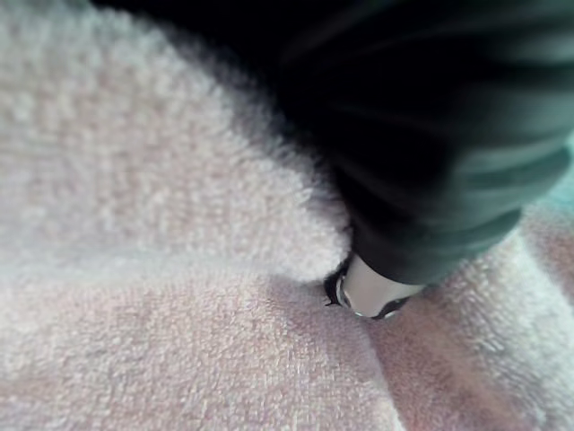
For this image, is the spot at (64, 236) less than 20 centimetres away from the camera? Yep.
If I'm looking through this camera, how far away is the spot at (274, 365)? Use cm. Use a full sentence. The spot at (274, 365) has a depth from the camera of 9.0 centimetres.
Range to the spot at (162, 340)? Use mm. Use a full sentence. The distance between the lens and the spot at (162, 340) is 91 millimetres.
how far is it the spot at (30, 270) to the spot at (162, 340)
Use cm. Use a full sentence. The straight-line distance between the spot at (30, 270) and the spot at (162, 340) is 4.6 centimetres.
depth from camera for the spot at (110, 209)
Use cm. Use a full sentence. The spot at (110, 209) appears at a camera distance of 7.3 centimetres.
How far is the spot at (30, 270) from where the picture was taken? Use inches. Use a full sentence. From the viewpoint of this photo, the spot at (30, 270) is 3.3 inches away.
